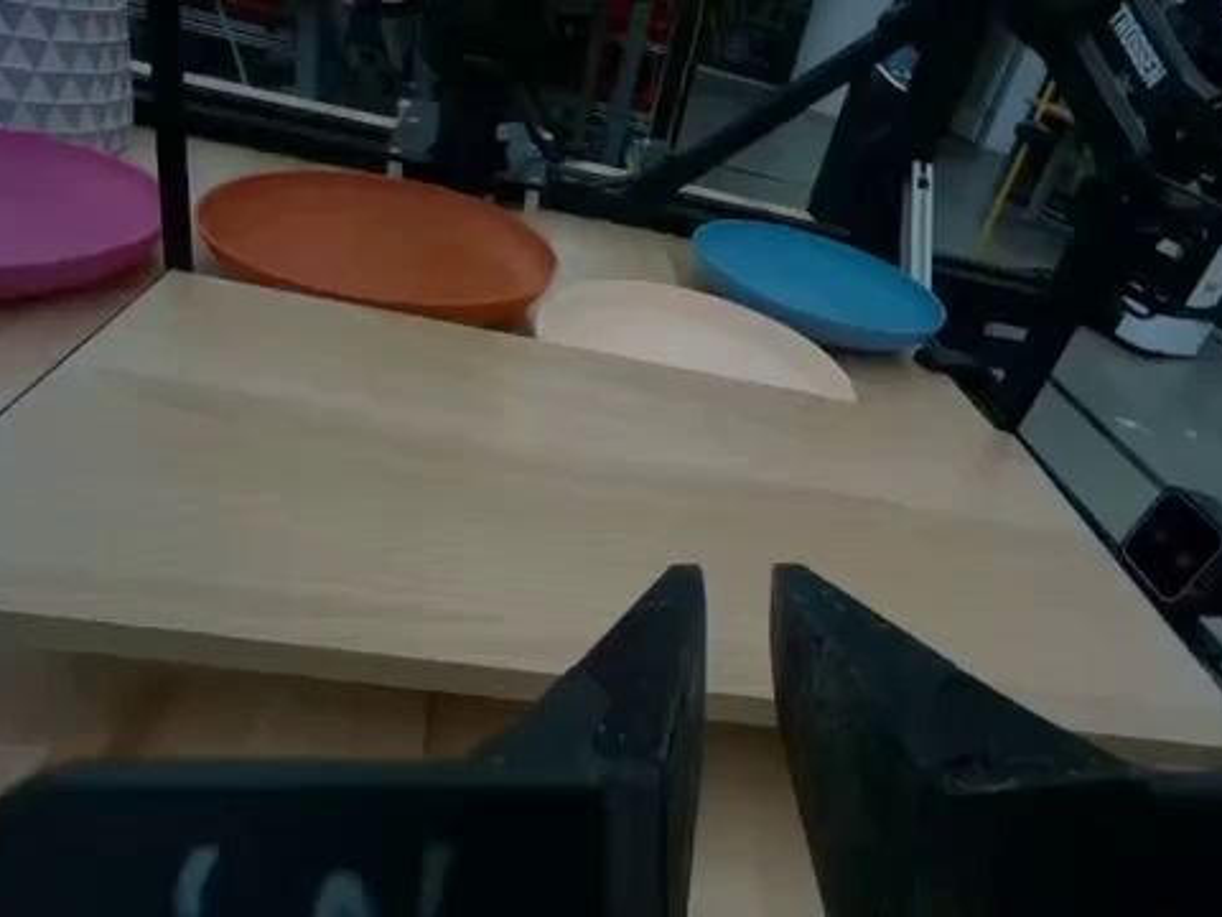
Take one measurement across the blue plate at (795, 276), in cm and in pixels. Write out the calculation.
Real size ≈ 19.3 cm
Edges: (693, 238), (929, 333)
Size in pixels = √((929 − 693)² + (333 − 238)²) = 254 px
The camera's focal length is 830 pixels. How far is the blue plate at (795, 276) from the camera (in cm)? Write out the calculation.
Distance from the camera = focal length × real size / size in pixels = 830 × 19.3 / 254 = 63.1 cm
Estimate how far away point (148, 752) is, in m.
0.21
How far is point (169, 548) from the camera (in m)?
0.22
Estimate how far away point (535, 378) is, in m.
0.35
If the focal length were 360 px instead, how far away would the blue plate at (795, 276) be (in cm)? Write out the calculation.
Distance from the camera = focal length × real size / size in pixels = 360 × 19.3 / 254 = 27.4 cm
